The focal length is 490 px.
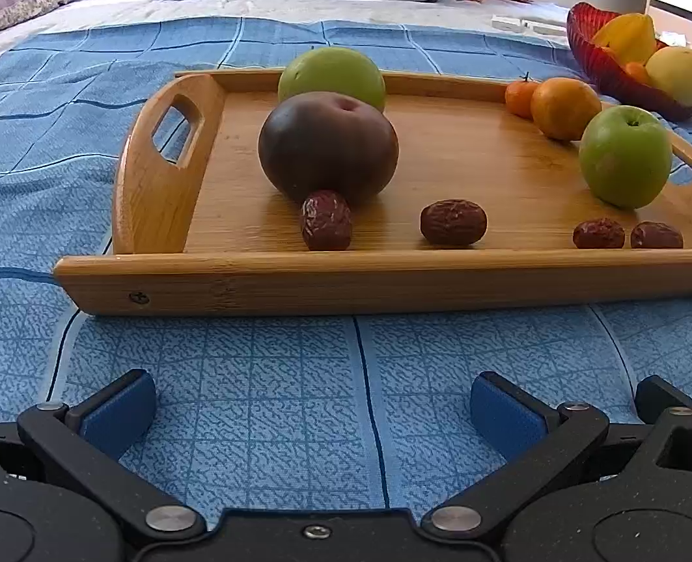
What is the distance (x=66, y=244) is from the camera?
201 millimetres

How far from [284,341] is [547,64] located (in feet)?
1.799

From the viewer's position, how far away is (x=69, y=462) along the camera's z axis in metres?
0.069

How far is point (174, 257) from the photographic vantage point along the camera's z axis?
16.0cm

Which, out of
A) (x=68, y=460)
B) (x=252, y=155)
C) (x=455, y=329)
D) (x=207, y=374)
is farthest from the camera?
(x=252, y=155)

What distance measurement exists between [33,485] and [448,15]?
99.6 centimetres

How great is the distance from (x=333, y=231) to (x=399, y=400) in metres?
0.071

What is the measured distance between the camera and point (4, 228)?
8.19 inches

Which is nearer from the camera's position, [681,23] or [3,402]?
[3,402]

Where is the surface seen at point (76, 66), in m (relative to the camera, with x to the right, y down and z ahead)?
(-0.284, -0.227, 0.421)

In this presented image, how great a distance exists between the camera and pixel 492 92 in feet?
1.229

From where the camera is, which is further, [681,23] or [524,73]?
[681,23]

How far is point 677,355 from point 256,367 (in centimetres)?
17.4

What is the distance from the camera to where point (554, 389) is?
15.9 centimetres

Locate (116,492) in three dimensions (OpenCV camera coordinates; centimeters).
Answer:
(-3.4, 3.3, 6.3)

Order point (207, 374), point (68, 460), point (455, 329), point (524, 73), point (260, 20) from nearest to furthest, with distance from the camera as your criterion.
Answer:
1. point (68, 460)
2. point (207, 374)
3. point (455, 329)
4. point (524, 73)
5. point (260, 20)

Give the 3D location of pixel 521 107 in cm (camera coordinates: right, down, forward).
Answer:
(14.0, -13.5, 35.0)

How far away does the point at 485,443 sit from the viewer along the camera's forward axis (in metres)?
0.139

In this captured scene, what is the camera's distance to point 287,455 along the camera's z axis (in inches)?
5.20

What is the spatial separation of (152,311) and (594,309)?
0.595ft

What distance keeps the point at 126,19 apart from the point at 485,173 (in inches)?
31.74

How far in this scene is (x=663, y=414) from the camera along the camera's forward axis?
8.4 cm

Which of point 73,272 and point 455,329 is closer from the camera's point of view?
point 73,272
